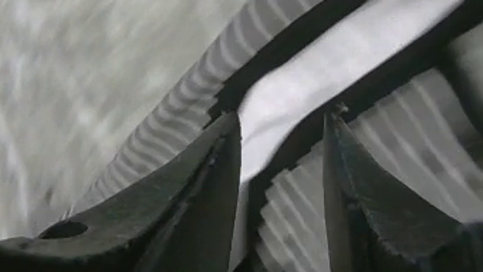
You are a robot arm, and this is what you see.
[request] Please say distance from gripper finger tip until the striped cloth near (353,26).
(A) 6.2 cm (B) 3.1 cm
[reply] A
